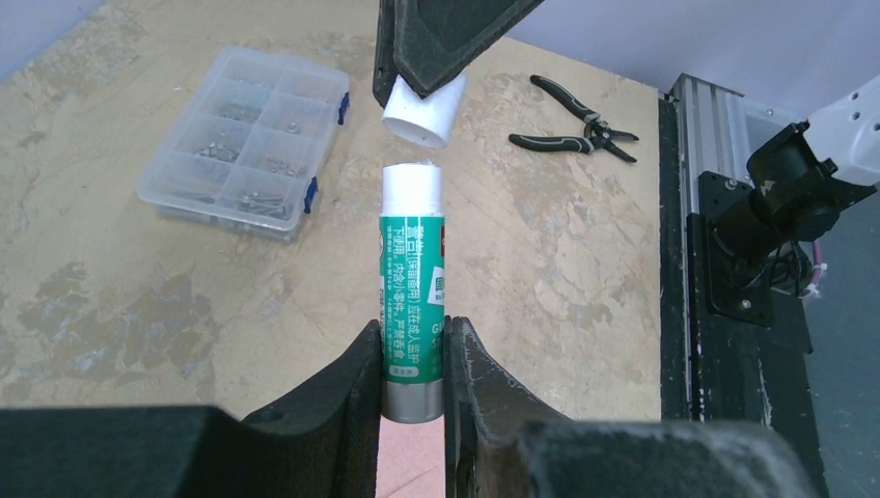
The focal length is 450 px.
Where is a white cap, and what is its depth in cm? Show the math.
Position in the image: (416, 118)
Edge pixels: (391, 94), (455, 114)
Span in the image = √((455 - 391)² + (114 - 94)²) = 67 px
True span ≈ 1.9 cm
Depth = focal length · true span / span in the image = 450 · 1.9 / 67 = 12.8 cm
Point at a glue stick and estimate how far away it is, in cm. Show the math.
Position in the image: (411, 222)
Edge pixels: (411, 164), (411, 422)
Span in the image = 422 - 164 = 258 px
True span ≈ 7.3 cm
Depth = focal length · true span / span in the image = 450 · 7.3 / 258 = 12.7 cm
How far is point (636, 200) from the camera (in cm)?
52.7
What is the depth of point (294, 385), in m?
0.352
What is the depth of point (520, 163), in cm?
52.1
